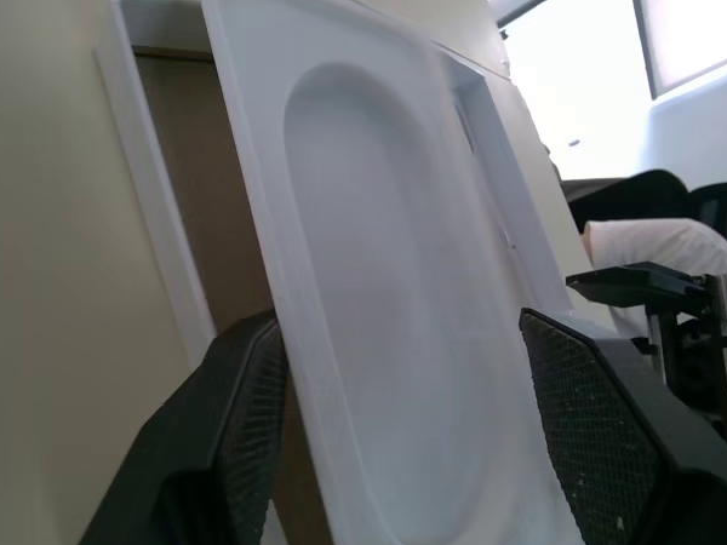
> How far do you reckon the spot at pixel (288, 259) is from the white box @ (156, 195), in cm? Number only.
4.6
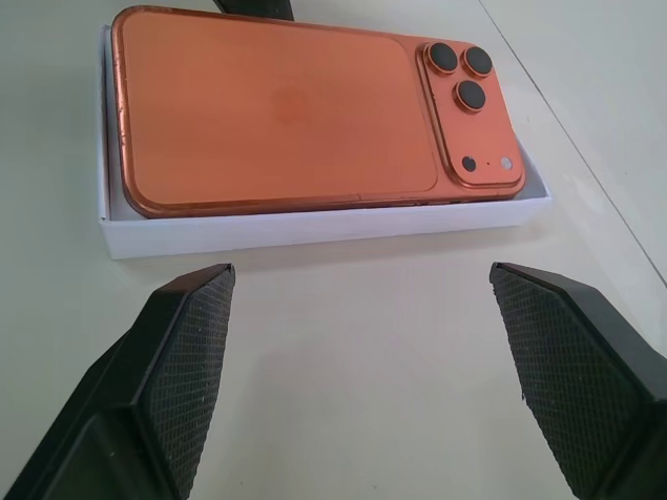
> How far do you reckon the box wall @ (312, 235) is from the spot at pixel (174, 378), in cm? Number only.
10.5
